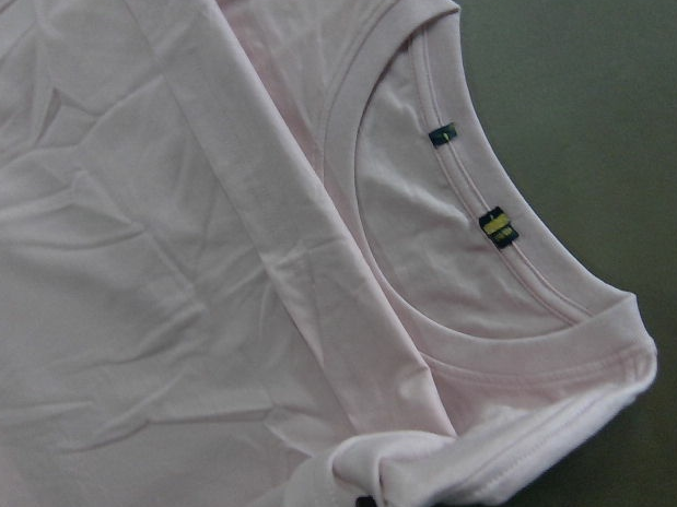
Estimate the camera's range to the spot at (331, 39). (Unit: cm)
25.3 cm

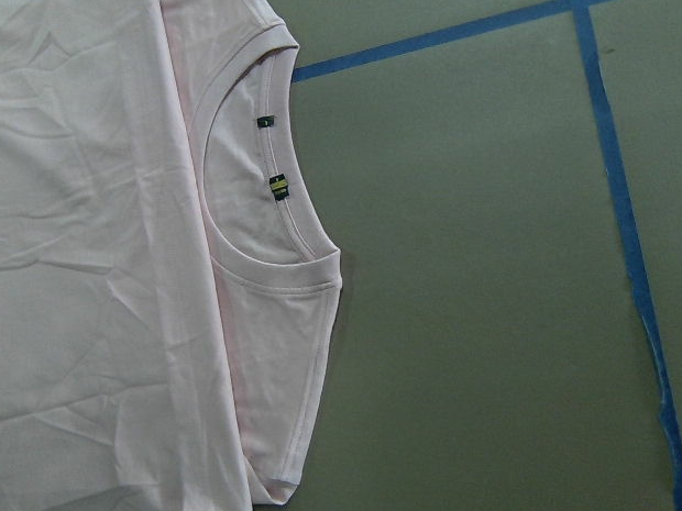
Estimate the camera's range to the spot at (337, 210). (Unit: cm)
34.8 cm

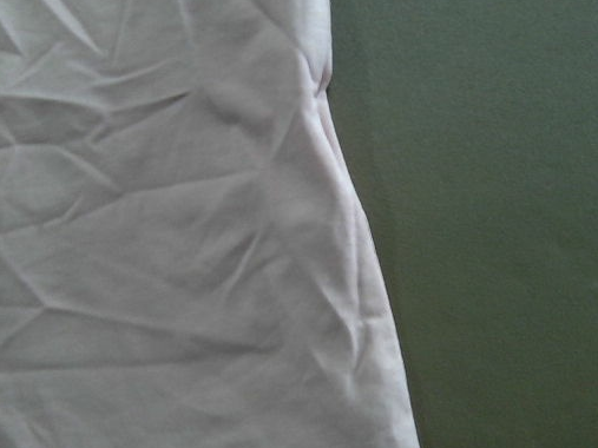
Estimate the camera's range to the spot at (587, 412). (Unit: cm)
14.2 cm

